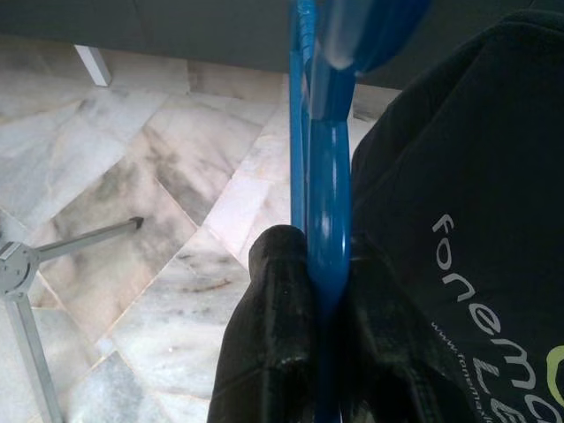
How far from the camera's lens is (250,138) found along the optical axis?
1034 millimetres

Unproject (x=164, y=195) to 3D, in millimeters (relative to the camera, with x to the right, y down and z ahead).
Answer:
(-308, -41, 936)

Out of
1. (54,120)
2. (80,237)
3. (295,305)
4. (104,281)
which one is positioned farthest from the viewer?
(54,120)

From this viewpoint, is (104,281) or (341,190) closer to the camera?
(341,190)

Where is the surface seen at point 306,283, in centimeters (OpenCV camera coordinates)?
(0.5, 1.4, 6.9)

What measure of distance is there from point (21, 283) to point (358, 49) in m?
0.624

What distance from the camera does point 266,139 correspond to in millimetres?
1035

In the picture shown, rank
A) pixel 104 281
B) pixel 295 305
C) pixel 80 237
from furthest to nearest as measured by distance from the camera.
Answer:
1. pixel 104 281
2. pixel 80 237
3. pixel 295 305

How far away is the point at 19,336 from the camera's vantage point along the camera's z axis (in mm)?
550

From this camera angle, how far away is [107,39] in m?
0.857

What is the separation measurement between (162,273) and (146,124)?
1.508ft

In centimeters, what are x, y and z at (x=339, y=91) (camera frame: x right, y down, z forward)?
(1.0, -2.2, 6.5)

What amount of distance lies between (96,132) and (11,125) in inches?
9.56

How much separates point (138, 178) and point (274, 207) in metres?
0.373

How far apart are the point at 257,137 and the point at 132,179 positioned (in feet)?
1.194

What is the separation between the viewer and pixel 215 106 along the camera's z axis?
3.562ft

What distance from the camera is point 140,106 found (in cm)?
107.0

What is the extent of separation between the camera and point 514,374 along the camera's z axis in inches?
9.77

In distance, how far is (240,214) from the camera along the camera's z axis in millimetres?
919

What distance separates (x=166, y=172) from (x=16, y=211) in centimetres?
37.7

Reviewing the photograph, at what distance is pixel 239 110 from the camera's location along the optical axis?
1.081 meters

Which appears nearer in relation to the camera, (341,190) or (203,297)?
(341,190)

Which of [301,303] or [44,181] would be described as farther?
[44,181]
